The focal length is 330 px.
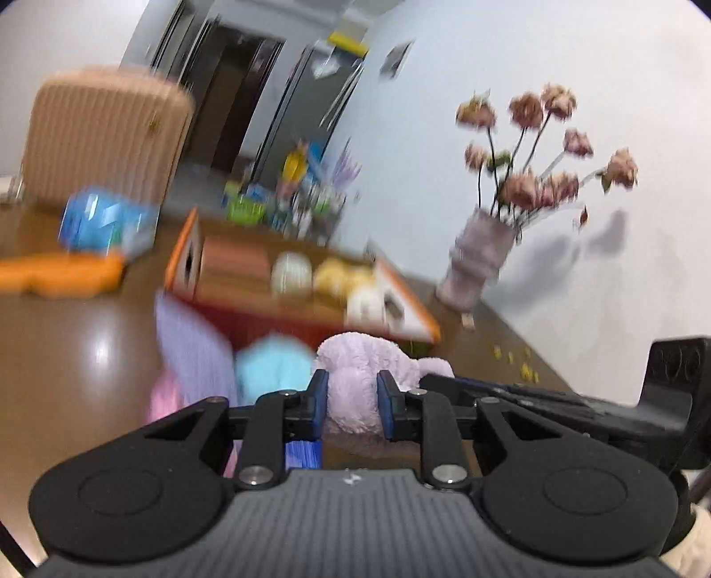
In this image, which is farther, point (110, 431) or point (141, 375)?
point (141, 375)

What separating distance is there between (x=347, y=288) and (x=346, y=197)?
179.4 cm

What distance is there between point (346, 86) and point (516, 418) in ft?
10.592

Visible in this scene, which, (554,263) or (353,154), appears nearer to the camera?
(554,263)

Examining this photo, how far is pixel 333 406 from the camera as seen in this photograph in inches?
5.36

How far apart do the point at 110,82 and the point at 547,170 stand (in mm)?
1060

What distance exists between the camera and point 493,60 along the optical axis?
1055 millimetres

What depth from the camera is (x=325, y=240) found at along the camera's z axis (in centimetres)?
227.7

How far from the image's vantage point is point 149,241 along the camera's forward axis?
434mm

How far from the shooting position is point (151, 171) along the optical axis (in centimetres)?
42.9

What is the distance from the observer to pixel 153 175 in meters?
0.434

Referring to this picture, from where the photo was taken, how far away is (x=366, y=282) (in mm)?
522

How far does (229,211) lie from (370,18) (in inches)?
104.10

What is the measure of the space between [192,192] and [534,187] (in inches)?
134.69

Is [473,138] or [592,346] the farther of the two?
[473,138]

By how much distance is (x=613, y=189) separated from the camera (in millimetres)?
610

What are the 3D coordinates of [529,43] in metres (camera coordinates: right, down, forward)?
(0.680, -0.981, 0.868)

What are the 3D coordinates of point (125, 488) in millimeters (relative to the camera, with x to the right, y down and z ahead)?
(-45, 37, 45)

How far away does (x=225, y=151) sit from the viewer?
13.354ft

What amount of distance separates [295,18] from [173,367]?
16.165 feet

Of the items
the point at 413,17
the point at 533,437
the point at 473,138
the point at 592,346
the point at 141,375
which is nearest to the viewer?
the point at 533,437

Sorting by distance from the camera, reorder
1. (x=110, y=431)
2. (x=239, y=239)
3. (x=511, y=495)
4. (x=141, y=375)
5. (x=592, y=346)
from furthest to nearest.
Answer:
(x=592, y=346) > (x=239, y=239) > (x=141, y=375) > (x=110, y=431) > (x=511, y=495)

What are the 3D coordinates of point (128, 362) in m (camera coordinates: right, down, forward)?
(-0.210, 0.061, 0.254)
